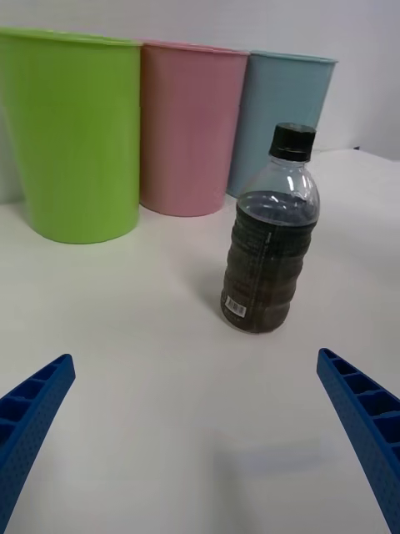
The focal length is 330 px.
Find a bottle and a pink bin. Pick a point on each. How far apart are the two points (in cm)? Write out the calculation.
Bottle: at (272, 229), depth ≈ 25.2 cm
Pink bin: at (191, 108), depth ≈ 41.8 cm
Difference in the image plane ≈ 18.6 cm
Depth difference = 41.8 - 25.2 = 16.6 cm
Straight-line distance = √(difference in the image plane² + depth difference²) = √(18.6² + 16.6²) = 24.9 cm
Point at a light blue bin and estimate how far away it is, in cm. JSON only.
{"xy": [270, 89], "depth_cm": 47.1}
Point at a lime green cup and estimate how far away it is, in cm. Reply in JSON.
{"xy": [74, 127], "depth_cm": 34.1}
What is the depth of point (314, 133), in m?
0.234
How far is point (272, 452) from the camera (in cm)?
22.2
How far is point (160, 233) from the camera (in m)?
0.464
